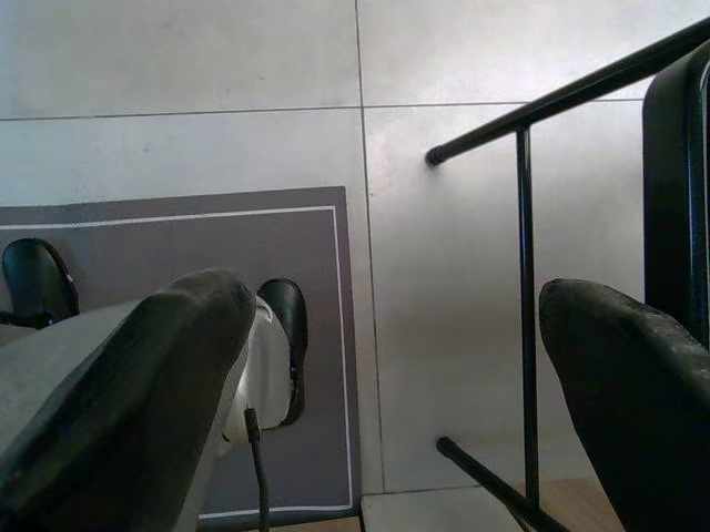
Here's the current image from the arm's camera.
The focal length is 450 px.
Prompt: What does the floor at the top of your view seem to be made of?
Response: It seems to be made of large, pale tiles.

Prompt: Distance of the black metal stand @ (526, 278) from the lens, in inches? Leave out the unit.
Response: 19

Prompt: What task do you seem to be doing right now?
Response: Unclear; perhaps moving with an empty gripper

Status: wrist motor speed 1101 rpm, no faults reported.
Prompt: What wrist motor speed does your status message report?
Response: The reported wrist motor speed is 1101 rpm.

Prompt: what is distance between the grey mat @ (168, 267) and the point at (180, 328)
In inches, please. Leave out the unit.
Response: 24

Prompt: How far away from the viewer does the grey mat @ (168, 267) sit, in inches? Leave out the unit.
Response: 25

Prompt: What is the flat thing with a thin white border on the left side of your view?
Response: A grey mat

Prompt: What's the distance to the point at (454, 273) from the camera position, in inches? Leave out the unit.
Response: 26

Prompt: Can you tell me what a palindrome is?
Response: A palindrome is a word or phrase that reads the same forwards and backwards, such as 'level'.

